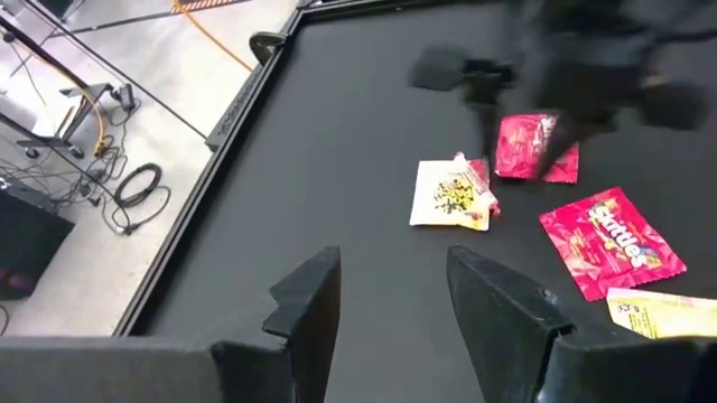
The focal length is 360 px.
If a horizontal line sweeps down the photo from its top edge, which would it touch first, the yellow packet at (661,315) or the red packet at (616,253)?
The red packet.

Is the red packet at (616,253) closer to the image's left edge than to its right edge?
No.

